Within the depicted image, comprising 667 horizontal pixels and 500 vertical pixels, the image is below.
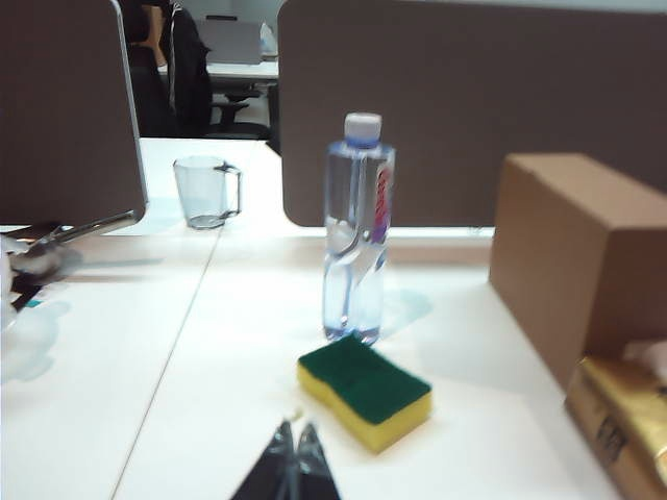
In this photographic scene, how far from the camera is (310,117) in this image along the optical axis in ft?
2.18

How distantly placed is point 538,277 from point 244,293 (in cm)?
34.0

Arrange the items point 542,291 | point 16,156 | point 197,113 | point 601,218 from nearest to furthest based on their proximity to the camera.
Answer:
point 601,218, point 542,291, point 16,156, point 197,113

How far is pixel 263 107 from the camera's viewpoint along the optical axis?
11.462 feet

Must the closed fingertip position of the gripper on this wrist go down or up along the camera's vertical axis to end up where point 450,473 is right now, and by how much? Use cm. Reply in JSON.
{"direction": "down", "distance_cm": 12.8}

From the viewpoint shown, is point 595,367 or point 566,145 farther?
point 566,145

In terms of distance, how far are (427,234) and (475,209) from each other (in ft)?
0.29

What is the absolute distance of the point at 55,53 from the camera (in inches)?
23.74

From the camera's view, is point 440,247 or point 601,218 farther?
point 440,247

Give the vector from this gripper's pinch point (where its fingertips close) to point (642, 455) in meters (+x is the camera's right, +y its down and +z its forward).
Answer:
(0.210, 0.099, 0.222)

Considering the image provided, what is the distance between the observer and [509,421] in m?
0.41

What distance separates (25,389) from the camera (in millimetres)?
422

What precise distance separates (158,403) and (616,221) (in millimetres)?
403

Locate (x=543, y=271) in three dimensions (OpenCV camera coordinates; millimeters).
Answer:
(199, 20, 471)

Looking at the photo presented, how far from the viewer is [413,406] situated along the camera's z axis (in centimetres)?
38.3

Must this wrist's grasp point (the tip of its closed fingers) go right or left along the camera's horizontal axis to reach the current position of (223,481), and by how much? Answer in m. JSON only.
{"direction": "left", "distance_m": 0.076}

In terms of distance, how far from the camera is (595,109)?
2.253 feet

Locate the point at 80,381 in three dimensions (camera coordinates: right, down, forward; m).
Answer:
(-0.239, 0.119, 0.434)

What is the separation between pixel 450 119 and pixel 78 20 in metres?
0.50

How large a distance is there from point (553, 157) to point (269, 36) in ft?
17.29

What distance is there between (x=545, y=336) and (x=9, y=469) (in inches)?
18.41

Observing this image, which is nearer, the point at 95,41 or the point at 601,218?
the point at 601,218

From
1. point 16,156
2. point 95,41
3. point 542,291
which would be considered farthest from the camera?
point 16,156

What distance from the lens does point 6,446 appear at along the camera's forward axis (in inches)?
14.29

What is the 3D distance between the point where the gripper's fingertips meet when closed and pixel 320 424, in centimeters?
31.9

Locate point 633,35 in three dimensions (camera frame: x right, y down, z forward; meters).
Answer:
(0.396, -0.294, 0.645)

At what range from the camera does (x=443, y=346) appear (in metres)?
0.50
